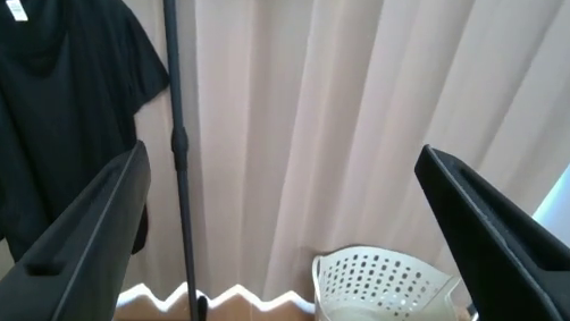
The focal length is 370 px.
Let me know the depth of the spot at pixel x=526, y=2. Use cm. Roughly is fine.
77cm.

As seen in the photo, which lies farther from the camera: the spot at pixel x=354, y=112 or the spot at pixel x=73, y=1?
The spot at pixel x=354, y=112.

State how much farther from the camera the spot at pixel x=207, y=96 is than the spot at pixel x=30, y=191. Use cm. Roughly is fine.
19cm.

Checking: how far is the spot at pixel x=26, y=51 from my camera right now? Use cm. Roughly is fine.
62cm.

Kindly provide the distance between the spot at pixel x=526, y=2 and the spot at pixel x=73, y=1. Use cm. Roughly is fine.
87cm.

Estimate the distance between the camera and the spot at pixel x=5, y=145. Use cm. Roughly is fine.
62cm.

